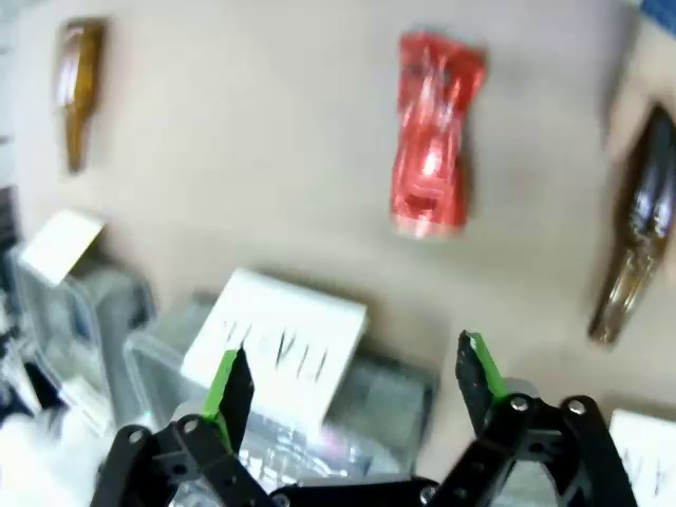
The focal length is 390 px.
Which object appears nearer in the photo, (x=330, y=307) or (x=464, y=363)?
(x=464, y=363)

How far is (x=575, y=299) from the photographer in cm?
19.0

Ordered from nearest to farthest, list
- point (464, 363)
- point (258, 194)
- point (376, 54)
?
point (464, 363)
point (376, 54)
point (258, 194)

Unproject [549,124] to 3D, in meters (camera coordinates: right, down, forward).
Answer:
(0.117, -0.074, 0.173)

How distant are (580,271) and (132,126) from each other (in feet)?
1.218

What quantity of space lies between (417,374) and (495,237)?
11.6 cm

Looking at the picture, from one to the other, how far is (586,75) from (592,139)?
35 mm

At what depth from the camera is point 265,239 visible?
0.291 metres

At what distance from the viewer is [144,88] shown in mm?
287

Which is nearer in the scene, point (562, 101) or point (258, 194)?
point (562, 101)

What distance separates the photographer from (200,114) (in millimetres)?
273

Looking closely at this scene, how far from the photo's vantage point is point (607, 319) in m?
0.176

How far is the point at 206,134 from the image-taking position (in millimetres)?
278

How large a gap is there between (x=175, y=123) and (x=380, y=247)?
0.640 ft

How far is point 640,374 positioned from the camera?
0.176 meters

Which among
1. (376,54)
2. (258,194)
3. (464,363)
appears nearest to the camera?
(464,363)

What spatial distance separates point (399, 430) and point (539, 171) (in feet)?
0.585

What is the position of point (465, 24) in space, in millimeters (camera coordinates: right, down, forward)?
(73, -129, 172)

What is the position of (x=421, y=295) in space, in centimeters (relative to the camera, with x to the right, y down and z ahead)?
(5.9, 2.0, 24.2)

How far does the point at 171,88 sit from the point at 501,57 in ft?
0.806

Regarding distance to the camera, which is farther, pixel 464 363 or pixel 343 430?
pixel 343 430

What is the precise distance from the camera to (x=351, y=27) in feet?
0.650

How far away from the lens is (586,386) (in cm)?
20.0
